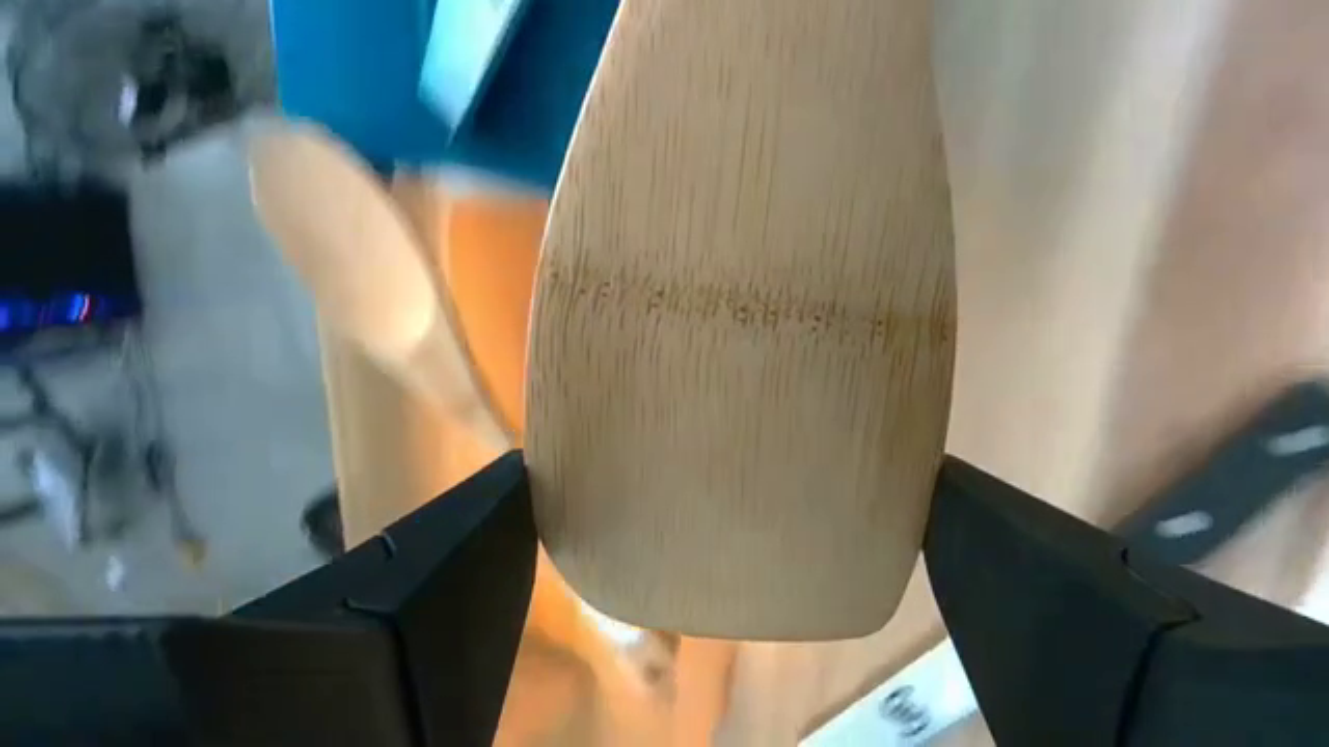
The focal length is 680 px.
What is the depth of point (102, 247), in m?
2.178
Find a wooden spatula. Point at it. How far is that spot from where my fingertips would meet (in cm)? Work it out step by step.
Where the fingertips would meet: pixel (731, 498), depth ≈ 11.0 cm
Wooden spatula: pixel (740, 355), depth ≈ 9.3 cm
Forward = object depth - fingertip depth = 9.3 - 11.0 = -1.7 cm
Right of the fingertips ≈ 0.0 cm
Down from the fingertips ≈ -2.2 cm
Total distance = √(forward² + right² + down²) = √((-1.7)² + 0.0² + (-2.2)²) = 2.8 cm
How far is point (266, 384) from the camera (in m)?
1.972
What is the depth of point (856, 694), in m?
0.282
